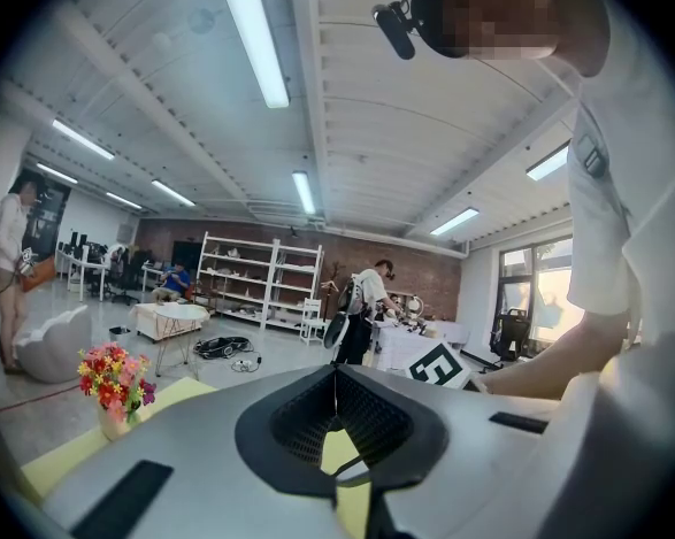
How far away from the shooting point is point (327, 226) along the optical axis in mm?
4431

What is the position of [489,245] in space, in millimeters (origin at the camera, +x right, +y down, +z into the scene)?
(3716, -640, 3477)

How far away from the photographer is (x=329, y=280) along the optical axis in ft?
14.72

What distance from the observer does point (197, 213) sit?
4.36 m

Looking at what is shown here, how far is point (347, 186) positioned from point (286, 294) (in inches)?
115.89

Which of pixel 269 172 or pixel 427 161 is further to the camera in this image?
pixel 269 172

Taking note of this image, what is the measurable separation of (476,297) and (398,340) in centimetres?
371.5

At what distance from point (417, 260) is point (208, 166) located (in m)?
5.24

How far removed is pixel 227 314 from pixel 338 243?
3.47 m

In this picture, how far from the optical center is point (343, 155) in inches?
90.39

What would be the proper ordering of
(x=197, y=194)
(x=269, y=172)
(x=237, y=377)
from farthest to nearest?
1. (x=197, y=194)
2. (x=269, y=172)
3. (x=237, y=377)

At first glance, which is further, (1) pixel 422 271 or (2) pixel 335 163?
(1) pixel 422 271

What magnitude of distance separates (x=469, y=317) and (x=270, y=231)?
583.8 centimetres

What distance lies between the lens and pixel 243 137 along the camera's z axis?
2.00m

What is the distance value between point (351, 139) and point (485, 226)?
3.50m

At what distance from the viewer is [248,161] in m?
2.57

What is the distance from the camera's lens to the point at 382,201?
11.109ft

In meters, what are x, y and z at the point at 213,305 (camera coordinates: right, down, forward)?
(-3.172, 0.880, 3.822)

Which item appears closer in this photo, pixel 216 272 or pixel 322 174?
pixel 322 174

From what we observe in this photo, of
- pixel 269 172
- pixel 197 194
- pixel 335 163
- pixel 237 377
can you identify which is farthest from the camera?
pixel 197 194

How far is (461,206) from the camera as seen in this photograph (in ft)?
9.24

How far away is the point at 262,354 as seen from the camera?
2349 millimetres

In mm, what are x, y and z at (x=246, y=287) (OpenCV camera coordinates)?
(-2300, 450, 4084)
